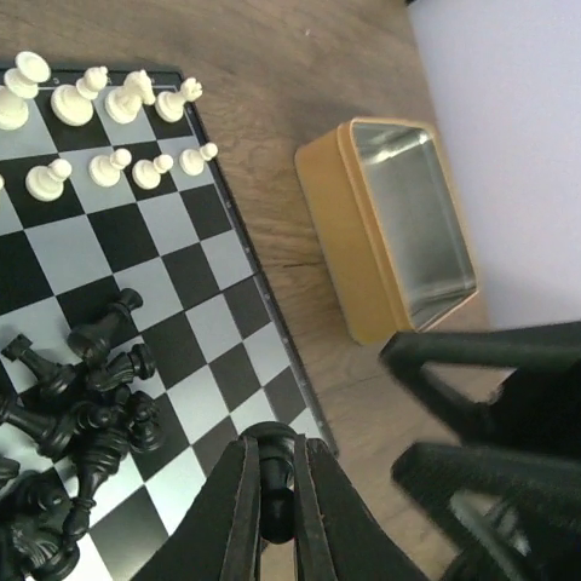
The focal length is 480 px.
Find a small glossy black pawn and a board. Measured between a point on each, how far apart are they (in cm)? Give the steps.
Small glossy black pawn: pixel (53, 375), depth ≈ 18.9 cm
Board: pixel (36, 269), depth ≈ 20.7 cm
Difference across the image ≈ 4.6 cm
Depth difference = 20.7 - 18.9 = 1.8 cm
Distance = sqrt(difference across the image^2 + depth difference^2) = sqrt(4.6^2 + 1.8^2) = 4.9 cm
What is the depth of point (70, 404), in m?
0.205
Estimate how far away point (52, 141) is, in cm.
22.5
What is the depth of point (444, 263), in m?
0.521
